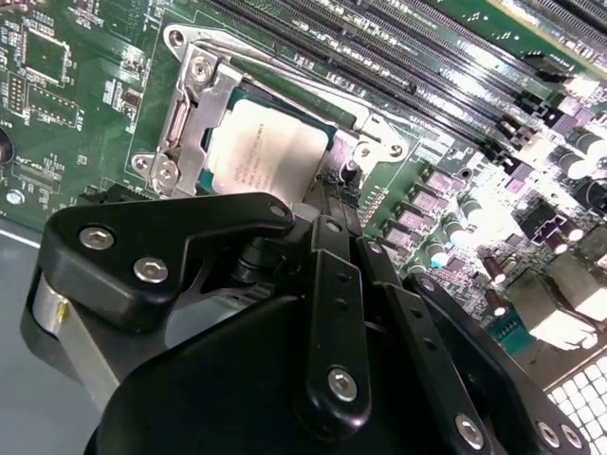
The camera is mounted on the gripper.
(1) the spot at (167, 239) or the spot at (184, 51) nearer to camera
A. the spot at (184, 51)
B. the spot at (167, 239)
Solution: B. the spot at (167, 239)
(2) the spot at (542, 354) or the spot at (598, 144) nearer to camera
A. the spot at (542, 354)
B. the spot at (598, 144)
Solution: B. the spot at (598, 144)
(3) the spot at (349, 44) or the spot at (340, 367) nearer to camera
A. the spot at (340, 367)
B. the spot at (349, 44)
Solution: A. the spot at (340, 367)
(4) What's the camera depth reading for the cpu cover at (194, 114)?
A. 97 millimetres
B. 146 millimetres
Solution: B. 146 millimetres
